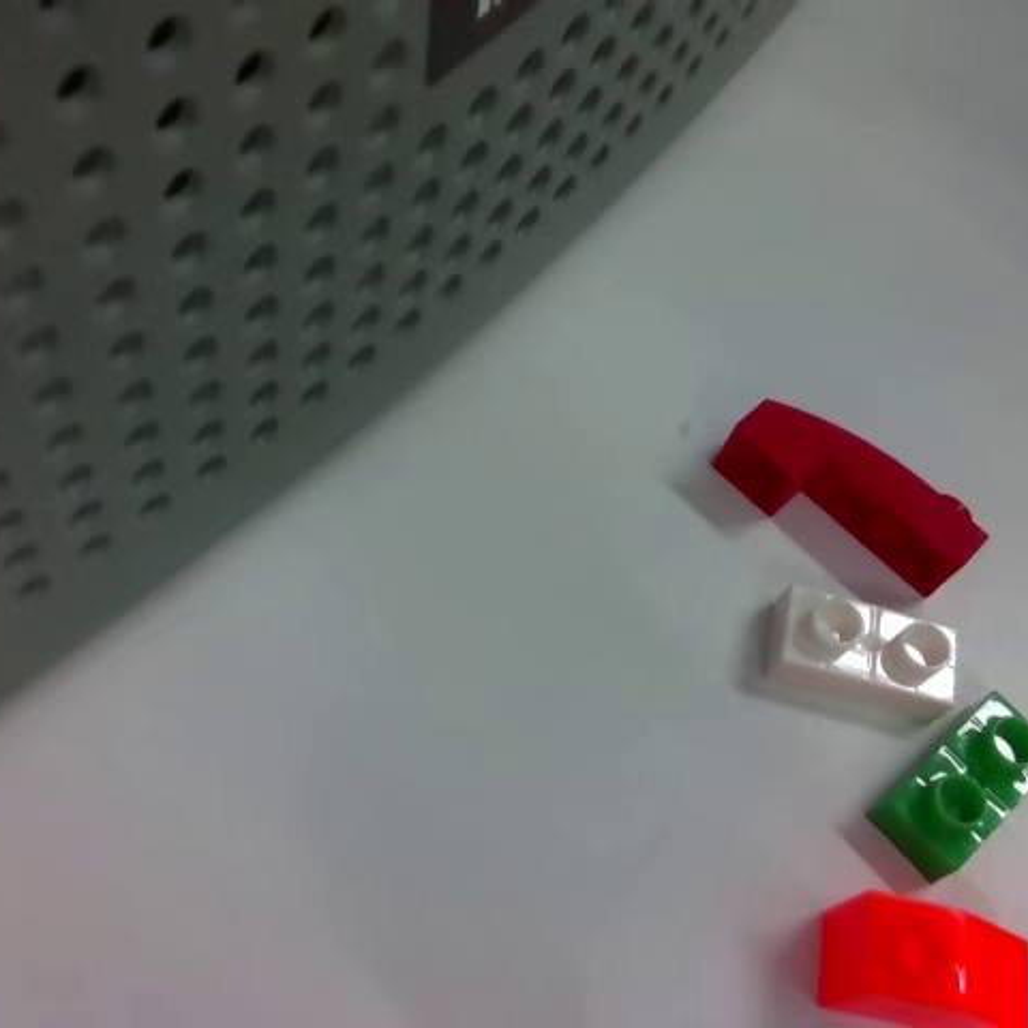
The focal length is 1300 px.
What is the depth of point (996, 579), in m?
0.254
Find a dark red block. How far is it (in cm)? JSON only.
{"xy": [780, 455], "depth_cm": 24.2}
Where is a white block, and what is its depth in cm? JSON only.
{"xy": [838, 647], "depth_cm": 22.8}
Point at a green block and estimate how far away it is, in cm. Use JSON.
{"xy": [951, 802], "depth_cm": 22.2}
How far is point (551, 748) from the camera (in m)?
0.226
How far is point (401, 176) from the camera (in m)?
0.176
